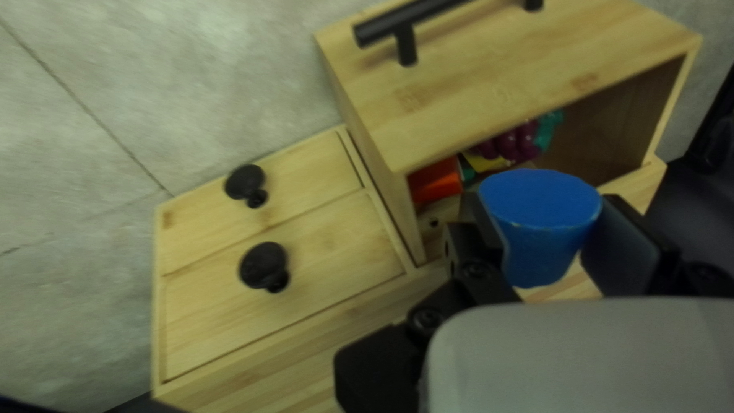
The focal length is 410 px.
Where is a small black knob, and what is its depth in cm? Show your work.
Position in the image: (243, 185)
Edges: (230, 174), (267, 193)
Apparent span = √((267 − 230)² + (193 − 174)²) = 42 px
Actual span ≈ 2.9 cm
Depth = focal length × actual span / apparent span = 410 × 2.9 / 42 = 28.3 cm
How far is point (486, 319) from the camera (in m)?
0.078
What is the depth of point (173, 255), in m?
0.295
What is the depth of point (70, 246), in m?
0.342
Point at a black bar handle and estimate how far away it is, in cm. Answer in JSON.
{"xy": [393, 23], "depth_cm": 20.2}
